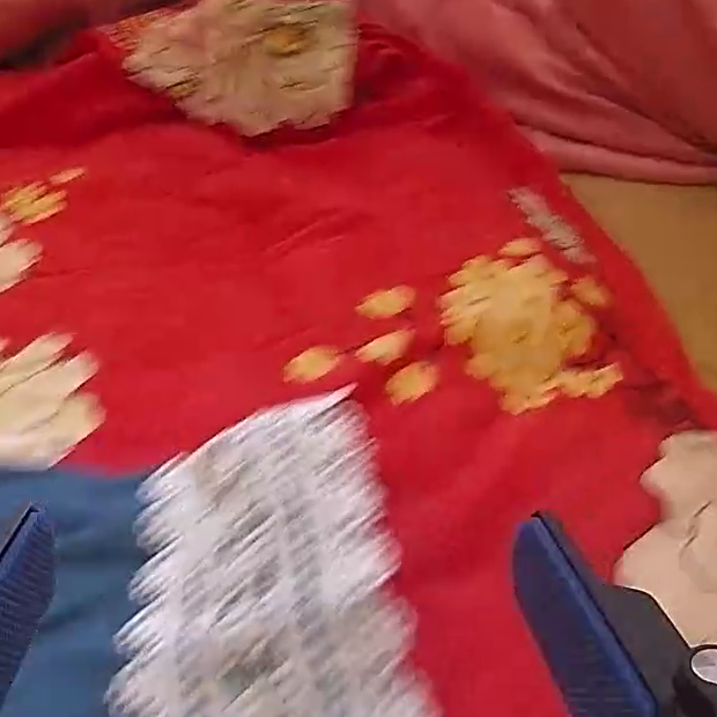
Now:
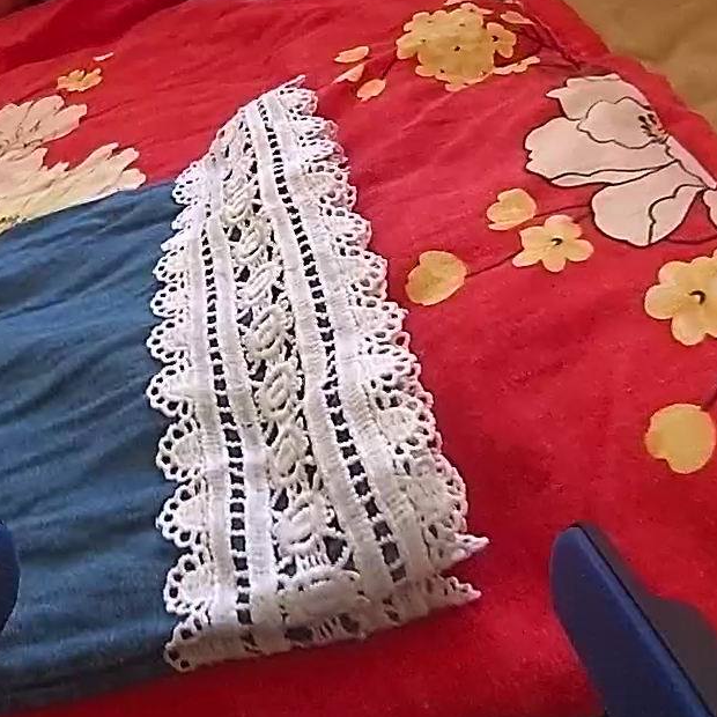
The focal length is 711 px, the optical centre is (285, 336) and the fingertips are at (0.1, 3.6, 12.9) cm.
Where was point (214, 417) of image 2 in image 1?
out of view
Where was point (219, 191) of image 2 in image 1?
[210, 567]
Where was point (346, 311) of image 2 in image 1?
out of view
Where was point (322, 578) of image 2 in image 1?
out of view
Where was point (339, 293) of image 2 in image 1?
out of view
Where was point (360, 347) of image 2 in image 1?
out of view
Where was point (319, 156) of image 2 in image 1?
[366, 585]
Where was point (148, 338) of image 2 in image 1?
out of view
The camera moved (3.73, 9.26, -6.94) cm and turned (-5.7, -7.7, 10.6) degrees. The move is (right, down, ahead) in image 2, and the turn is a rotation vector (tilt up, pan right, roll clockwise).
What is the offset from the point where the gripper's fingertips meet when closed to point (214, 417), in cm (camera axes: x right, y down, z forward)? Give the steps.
Match in image 1: out of view, so can't triangulate
Estimated depth: about 17.4 cm
Right of the camera = (x - centre x) * depth / focal length = (214 - 285) * 17.4 / 711 = -1.7 cm
Down from the camera = (y - centre y) * depth / focal length = (417 - 336) * 17.4 / 711 = 2.0 cm
From the fingertips = (right, down, depth) - fingertips = (-1.7, 2.0, 17.4) - (0.1, 3.6, 12.9) = (-1.8, -1.6, 4.5) cm
Between the fingers? no
